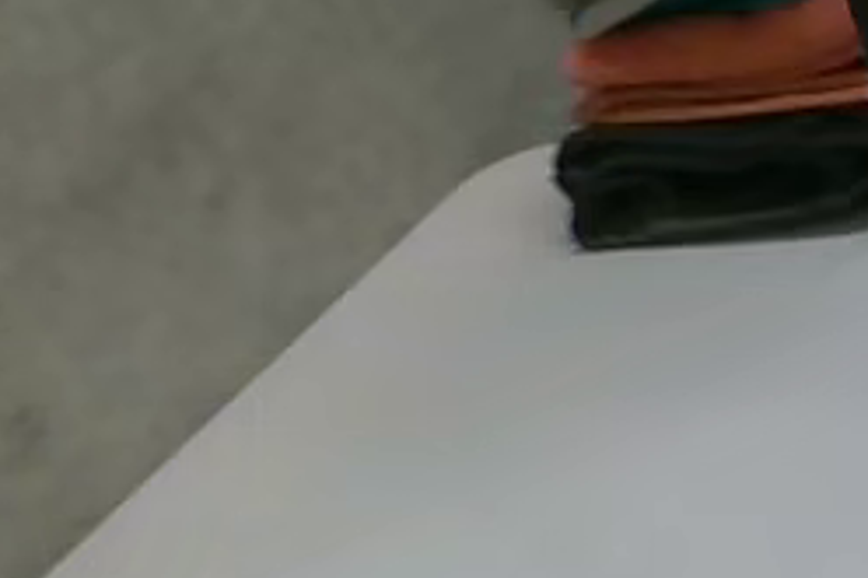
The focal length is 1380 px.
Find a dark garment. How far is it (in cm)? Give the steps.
Position in the image: (743, 180)
Opposite edges: (720, 125), (728, 237)
Span in the image = √((728 − 720)² + (237 − 125)²) = 112 px
True span ≈ 5.6 cm
Distance = focal length × true span ÷ span in the image = 1380 × 5.6 ÷ 112 = 69.0 cm
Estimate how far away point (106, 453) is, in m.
0.803
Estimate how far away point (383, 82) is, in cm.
99.4
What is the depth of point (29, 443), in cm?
77.3
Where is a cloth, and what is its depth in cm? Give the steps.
Position in the image: (789, 57)
Opposite edges: (707, 16), (727, 115)
Span in the image = √((727 − 707)² + (115 − 16)²) = 101 px
True span ≈ 5.0 cm
Distance = focal length × true span ÷ span in the image = 1380 × 5.0 ÷ 101 = 68.3 cm
